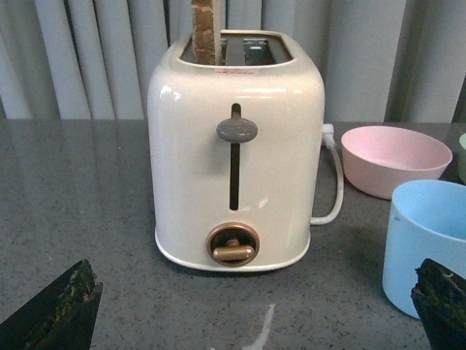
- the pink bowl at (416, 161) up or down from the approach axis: Down
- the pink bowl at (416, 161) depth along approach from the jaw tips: 33 centimeters
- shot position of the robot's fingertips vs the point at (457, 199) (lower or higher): Lower
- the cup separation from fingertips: 25 centimeters
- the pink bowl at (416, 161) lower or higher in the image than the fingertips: Higher
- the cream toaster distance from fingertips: 13 centimeters
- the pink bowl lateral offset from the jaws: Right: 23 centimeters
